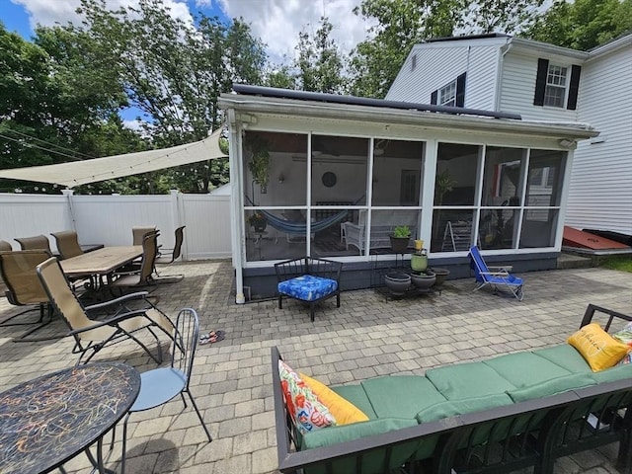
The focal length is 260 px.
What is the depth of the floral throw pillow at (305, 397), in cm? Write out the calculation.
Endpoints: (278, 360), (334, 425)
Real span ≈ 40.6 cm
Span in the image = √((334 − 278)² + (425 − 360)²) = 86 px
Depth = focal length × real span ÷ span in the image = 260 × 40.6 ÷ 86 = 122.7 cm
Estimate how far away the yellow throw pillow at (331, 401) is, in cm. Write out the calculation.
Endpoints: (299, 373), (367, 420)
Real span ≈ 43.1 cm
Span in the image = √((367 − 299)² + (420 − 373)²) = 83 px
Depth = focal length × real span ÷ span in the image = 260 × 43.1 ÷ 83 = 135.0 cm
